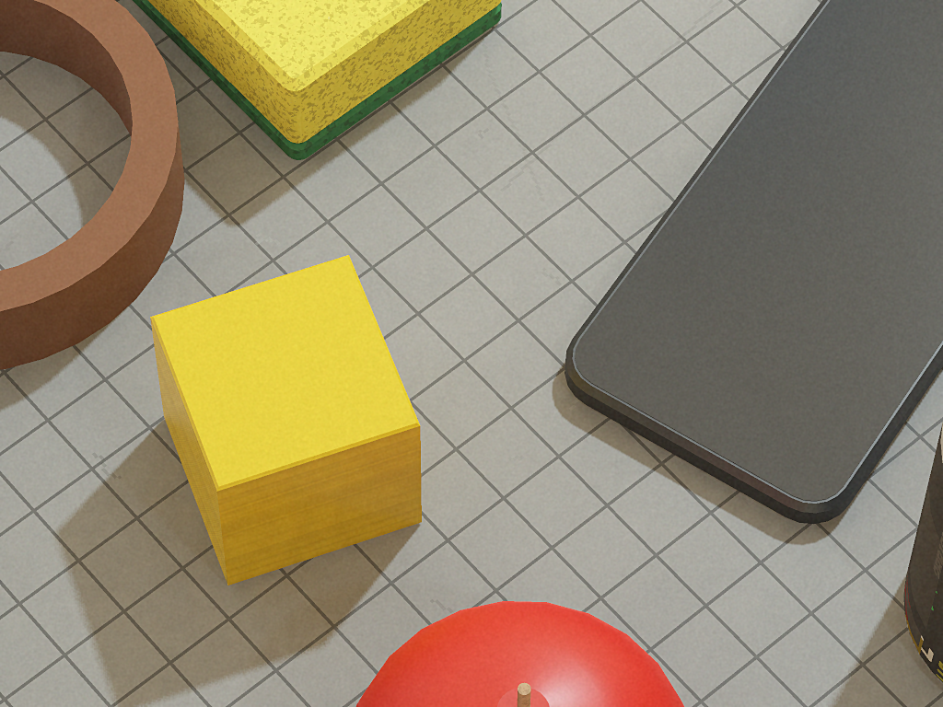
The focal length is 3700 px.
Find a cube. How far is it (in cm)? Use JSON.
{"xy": [289, 419], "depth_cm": 75.4}
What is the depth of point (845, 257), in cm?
81.6
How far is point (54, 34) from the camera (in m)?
0.839
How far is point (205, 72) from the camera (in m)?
0.848
